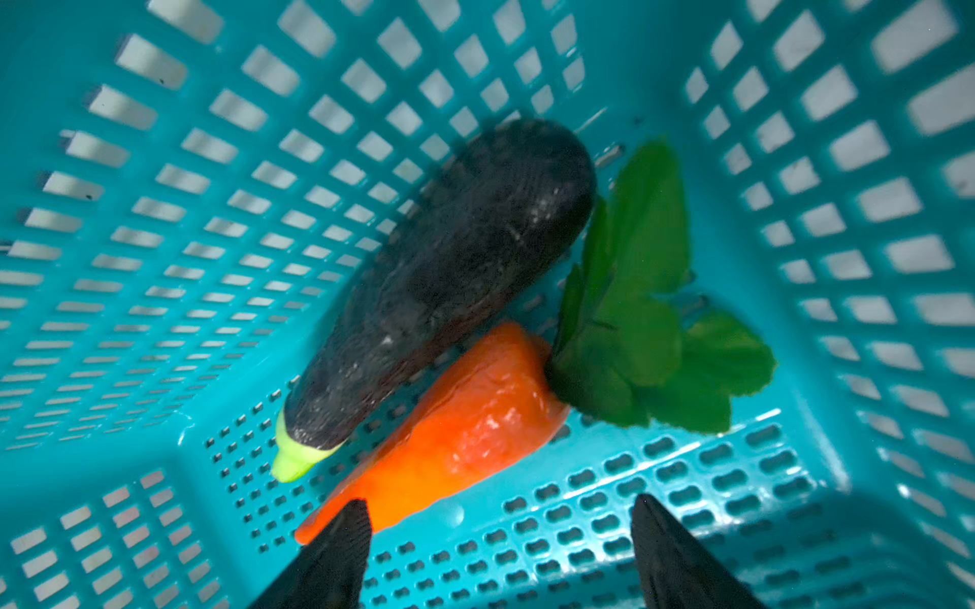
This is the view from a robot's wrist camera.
If you swept your eyes down from the top edge of the picture, which of the eggplant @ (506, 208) or the orange carrot would you come to first?
Options: the orange carrot | the eggplant
the eggplant
If you scatter-plot the objects' pixel coordinates on matplotlib's default y-up axes without inverting them, which of the eggplant or the orange carrot is plotted lower?
Options: the eggplant | the orange carrot
the eggplant
